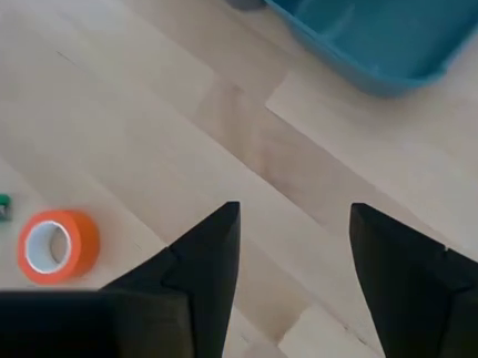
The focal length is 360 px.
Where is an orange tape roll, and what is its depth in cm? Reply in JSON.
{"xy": [46, 270], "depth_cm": 29.4}
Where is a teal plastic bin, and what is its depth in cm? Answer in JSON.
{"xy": [385, 29], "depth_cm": 28.1}
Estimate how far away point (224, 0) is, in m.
0.310
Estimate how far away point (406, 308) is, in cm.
7.4
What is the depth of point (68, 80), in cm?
34.2
